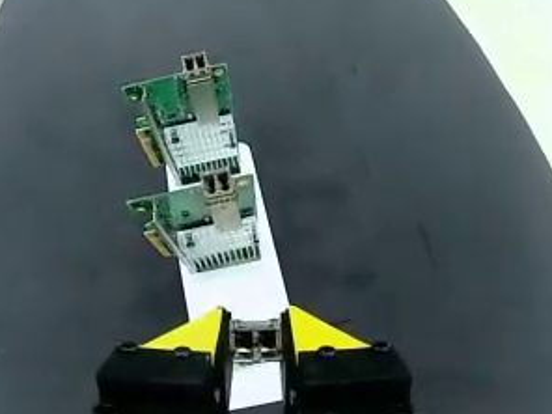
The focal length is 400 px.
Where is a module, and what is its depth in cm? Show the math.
Position in the image: (185, 131)
Edge pixels: (135, 131), (231, 109)
Apparent span = √((231 − 135)² + (131 − 109)²) = 98 px
True span ≈ 6.7 cm
Distance from the camera = focal length × true span ÷ apparent span = 400 × 6.7 ÷ 98 = 27.3 cm
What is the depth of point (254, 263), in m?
0.309
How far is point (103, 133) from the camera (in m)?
0.384
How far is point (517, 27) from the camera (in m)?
1.573
